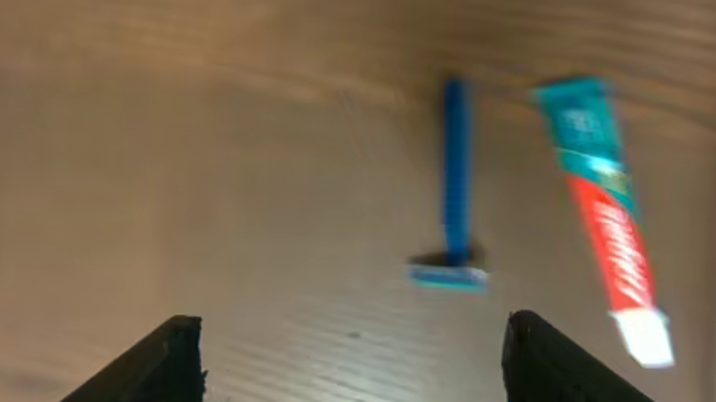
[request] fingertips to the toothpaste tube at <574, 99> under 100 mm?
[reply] No.
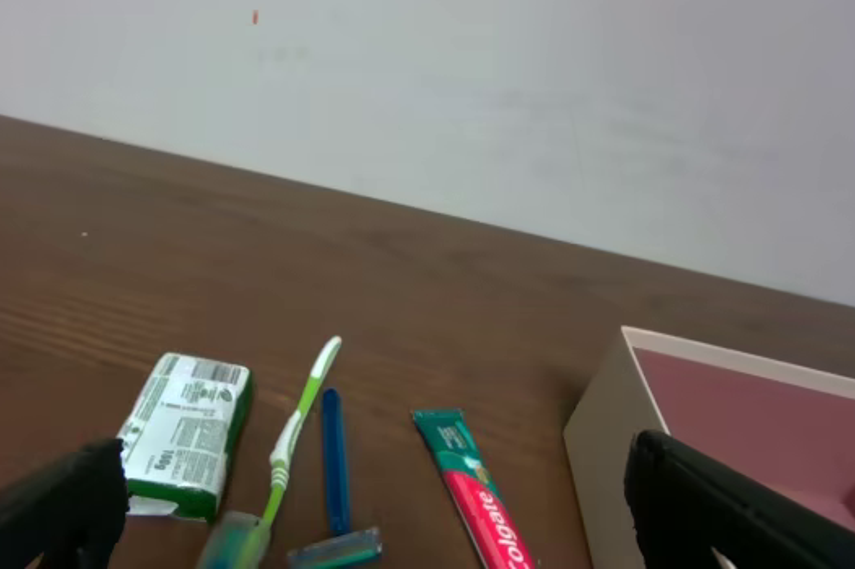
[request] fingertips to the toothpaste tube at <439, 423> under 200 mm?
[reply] No.
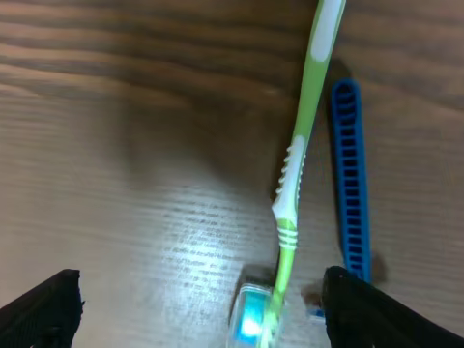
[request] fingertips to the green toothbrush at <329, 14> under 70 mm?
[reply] No.
